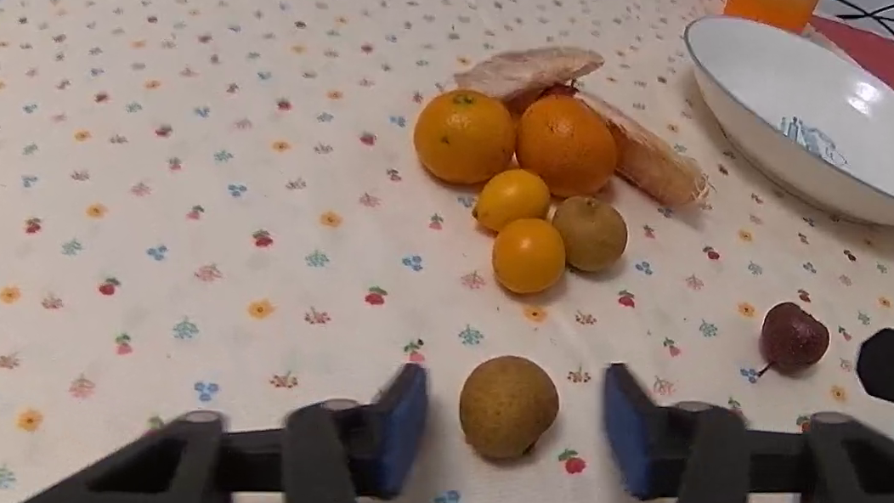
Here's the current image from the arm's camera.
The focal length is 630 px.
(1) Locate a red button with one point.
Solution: Red button not visible.
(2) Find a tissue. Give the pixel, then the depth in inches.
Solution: Not in view.
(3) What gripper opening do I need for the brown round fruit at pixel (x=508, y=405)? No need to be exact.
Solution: Roughly 1 inch.
